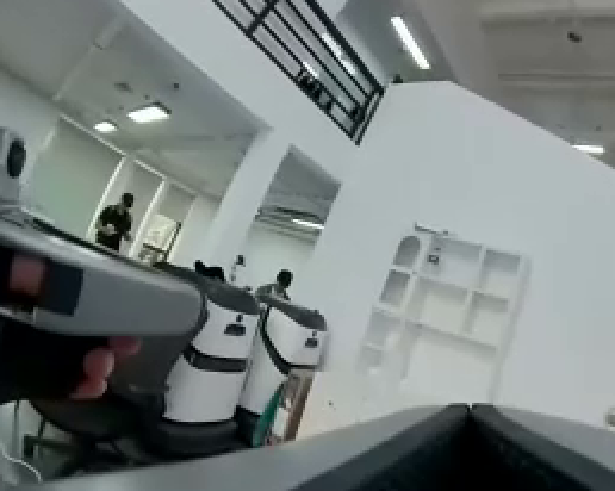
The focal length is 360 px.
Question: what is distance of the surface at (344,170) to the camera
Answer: 3.79 m

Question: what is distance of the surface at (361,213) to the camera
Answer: 3.19 m

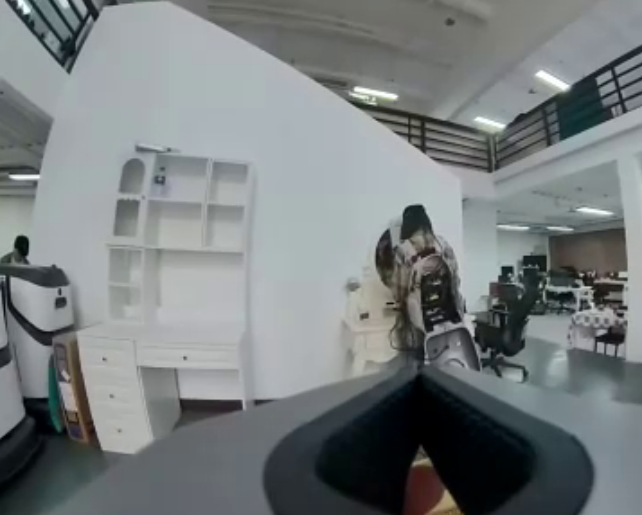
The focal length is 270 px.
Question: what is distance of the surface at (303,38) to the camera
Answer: 4.83 m

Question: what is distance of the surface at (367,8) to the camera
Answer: 3.83 m

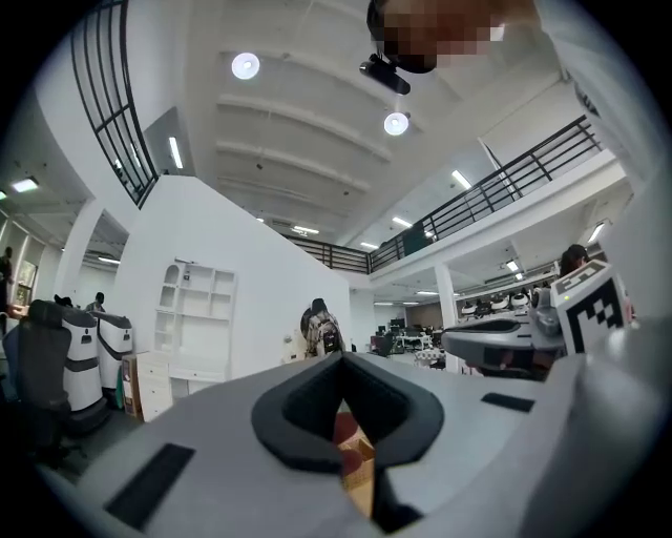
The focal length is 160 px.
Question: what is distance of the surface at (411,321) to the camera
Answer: 7.23 m

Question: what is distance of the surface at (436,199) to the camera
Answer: 5.00 m

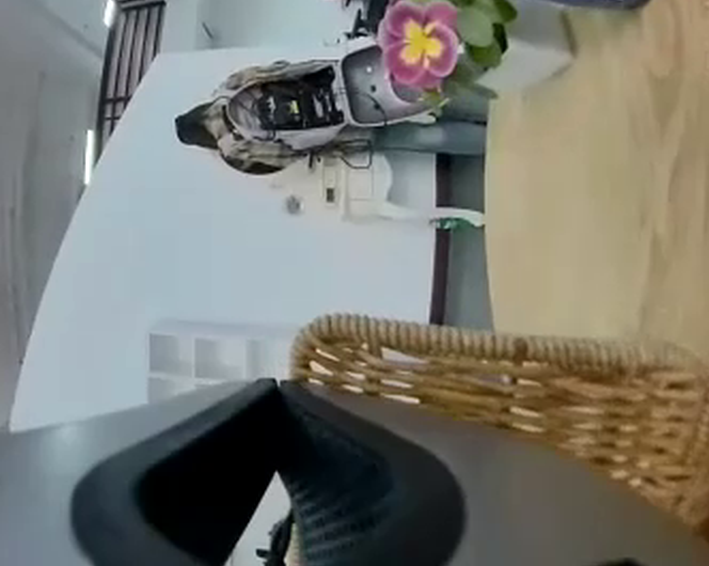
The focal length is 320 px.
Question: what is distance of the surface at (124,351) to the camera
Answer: 1.82 m

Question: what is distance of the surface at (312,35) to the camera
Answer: 3.77 m

